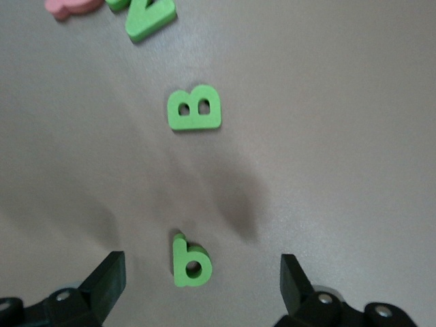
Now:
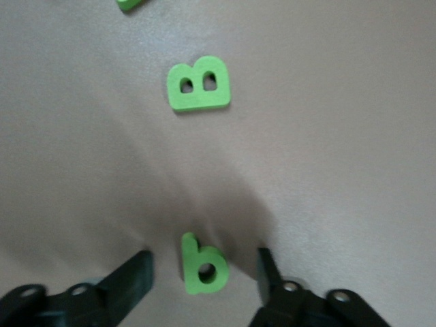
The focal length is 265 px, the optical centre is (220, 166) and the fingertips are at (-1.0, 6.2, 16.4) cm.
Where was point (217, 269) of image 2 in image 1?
[202, 266]
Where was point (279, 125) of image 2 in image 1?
[263, 145]
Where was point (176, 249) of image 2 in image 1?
[167, 246]
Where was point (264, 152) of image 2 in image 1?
[249, 168]
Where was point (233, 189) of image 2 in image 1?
[220, 198]
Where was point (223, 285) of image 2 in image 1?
[206, 280]
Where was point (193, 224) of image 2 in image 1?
[183, 225]
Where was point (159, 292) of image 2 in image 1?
[151, 283]
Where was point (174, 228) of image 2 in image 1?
[167, 228]
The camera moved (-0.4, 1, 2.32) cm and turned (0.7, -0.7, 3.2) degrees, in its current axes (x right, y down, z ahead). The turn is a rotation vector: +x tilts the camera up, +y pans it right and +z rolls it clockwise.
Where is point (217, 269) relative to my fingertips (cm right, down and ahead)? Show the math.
Same point in image 1: (202, 266)
Lens distortion: small
Without the rotation = (202, 266) rotated by (-0.7, 0.7, -3.2) degrees = (211, 270)
Shift in x = 211 - 217 = -6 px, too small to triangulate
Estimated depth ~ 14.3 cm
Right of the camera = (x - centre x) * depth / focal length = (217 - 220) * 14.3 / 265 = -0.2 cm
Down from the camera = (y - centre y) * depth / focal length = (269 - 166) * 14.3 / 265 = 5.6 cm
From the fingertips = (right, down, depth) - fingertips = (-0.2, 5.6, 14.3) - (-1.0, 6.2, 16.4) = (0.8, -0.6, -2.1) cm
Between the fingers? yes
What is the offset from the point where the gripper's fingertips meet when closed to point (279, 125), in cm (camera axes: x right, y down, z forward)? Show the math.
Same point in image 1: (263, 145)
Lens distortion: small
Without the rotation = (263, 145) rotated by (-0.7, 0.7, -3.2) degrees = (265, 146)
Shift in y = 146 - 125 = 21 px
Pixels from centre = 146 - 166 = -20 px
Depth = (focal length * move down - pixels from centre * move ahead) / shift = (265 * 1 - (-20) * 2.32) / 21 = (265 - (-46.4)) / 21 = 311.4 / 21 = 14.8 cm
Right of the camera = (x - centre x) * depth / focal length = (279 - 220) * 14.8 / 265 = 3.3 cm
Down from the camera = (y - centre y) * depth / focal length = (125 - 166) * 14.8 / 265 = -2.3 cm
From the fingertips = (right, down, depth) - fingertips = (3.3, -2.3, 14.8) - (-1.0, 6.2, 16.4) = (4.3, -8.5, -1.6) cm
Between the fingers? no
